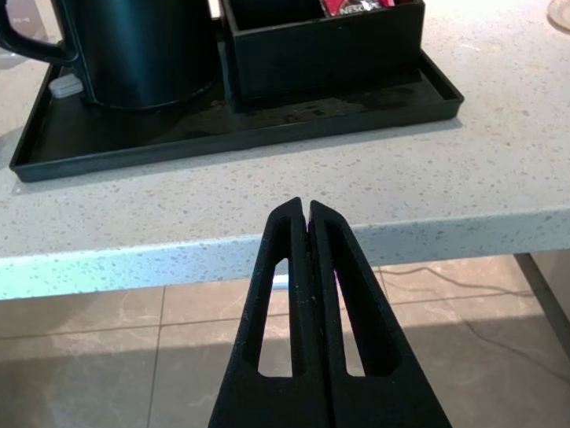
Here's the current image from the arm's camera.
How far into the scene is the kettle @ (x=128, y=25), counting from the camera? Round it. Close to 0.41 meters.
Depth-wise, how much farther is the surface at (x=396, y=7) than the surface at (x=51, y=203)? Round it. Something like 0.07 meters.
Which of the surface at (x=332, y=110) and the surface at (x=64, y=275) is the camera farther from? the surface at (x=332, y=110)
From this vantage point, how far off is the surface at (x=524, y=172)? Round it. Estimated at 0.37 meters.
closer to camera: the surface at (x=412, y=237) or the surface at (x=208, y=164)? The surface at (x=412, y=237).
